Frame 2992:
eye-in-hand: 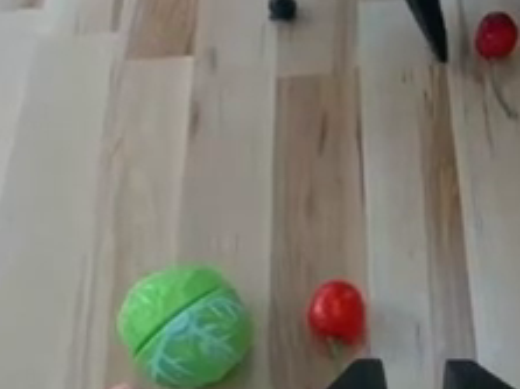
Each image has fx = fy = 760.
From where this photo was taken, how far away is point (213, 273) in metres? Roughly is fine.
0.30
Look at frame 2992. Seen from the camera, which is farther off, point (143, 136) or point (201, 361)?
point (143, 136)
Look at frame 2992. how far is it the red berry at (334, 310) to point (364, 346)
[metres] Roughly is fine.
0.02
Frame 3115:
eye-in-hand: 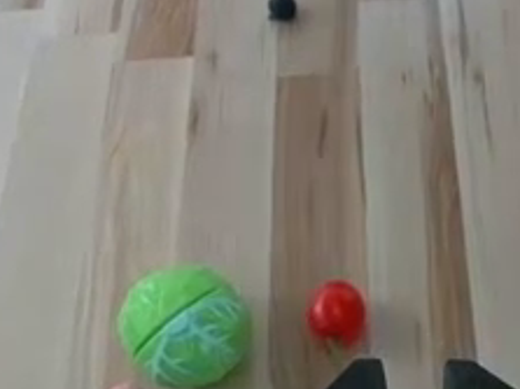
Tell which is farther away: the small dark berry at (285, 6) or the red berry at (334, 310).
small dark berry
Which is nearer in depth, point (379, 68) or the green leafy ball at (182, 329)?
green leafy ball at (182, 329)
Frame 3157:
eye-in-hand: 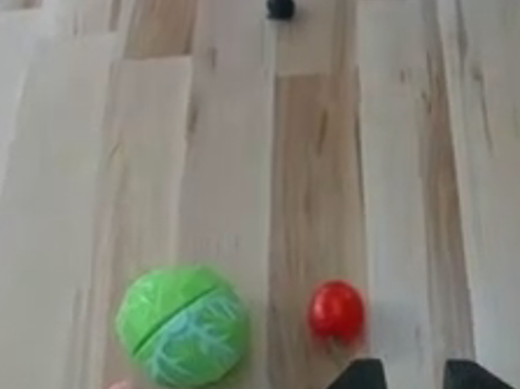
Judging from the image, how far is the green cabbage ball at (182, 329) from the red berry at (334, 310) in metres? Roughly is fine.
0.06
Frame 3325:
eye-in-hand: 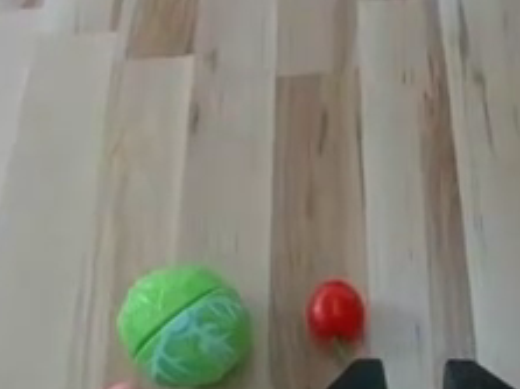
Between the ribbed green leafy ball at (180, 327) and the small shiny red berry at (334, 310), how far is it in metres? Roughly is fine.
0.06
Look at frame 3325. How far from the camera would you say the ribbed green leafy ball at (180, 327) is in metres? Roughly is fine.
0.28
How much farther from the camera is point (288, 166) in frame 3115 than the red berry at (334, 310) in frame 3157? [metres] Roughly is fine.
0.06
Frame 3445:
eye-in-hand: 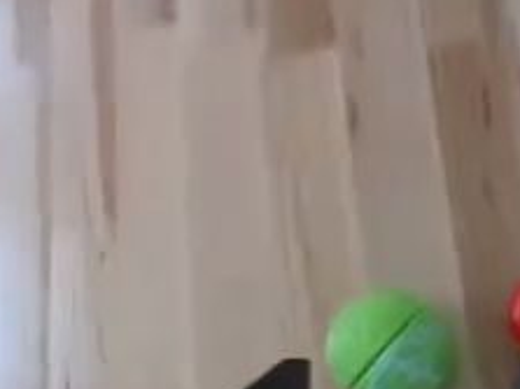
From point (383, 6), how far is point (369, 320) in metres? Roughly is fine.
0.17
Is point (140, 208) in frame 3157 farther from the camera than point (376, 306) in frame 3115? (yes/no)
yes
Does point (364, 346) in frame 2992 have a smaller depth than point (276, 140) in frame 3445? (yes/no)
yes
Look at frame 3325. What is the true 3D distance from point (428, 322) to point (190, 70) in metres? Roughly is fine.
0.18
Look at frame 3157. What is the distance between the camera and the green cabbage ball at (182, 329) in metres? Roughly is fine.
0.28
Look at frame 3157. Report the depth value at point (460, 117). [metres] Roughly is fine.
0.35
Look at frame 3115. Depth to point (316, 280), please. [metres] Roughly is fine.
0.32
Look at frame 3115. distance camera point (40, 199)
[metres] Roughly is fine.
0.37
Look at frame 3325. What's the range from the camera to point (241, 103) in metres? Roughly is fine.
0.38
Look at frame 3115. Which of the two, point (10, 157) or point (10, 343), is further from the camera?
point (10, 157)
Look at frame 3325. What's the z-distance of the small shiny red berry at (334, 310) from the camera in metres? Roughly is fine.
0.30
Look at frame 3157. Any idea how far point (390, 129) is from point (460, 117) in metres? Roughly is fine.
0.03
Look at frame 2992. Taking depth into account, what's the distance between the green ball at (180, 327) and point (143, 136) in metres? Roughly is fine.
0.13
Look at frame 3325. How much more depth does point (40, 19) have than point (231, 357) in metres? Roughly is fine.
0.15
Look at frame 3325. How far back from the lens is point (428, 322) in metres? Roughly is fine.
0.30
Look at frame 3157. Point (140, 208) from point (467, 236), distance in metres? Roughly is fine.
0.15
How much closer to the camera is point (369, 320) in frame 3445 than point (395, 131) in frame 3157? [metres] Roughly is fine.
0.07
